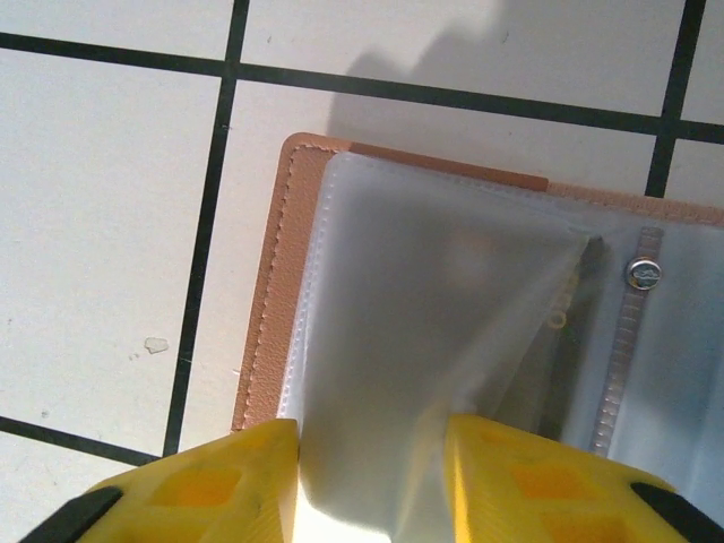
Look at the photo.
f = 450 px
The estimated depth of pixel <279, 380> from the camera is 104 mm.
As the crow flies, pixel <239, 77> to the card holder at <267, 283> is 50 mm.
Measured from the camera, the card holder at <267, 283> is 105 mm away.
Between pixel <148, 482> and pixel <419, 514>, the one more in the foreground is pixel <148, 482>.
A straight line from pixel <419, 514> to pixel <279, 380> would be 43 mm long.
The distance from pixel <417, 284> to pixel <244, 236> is 43 mm.
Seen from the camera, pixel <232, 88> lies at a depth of 107 mm.
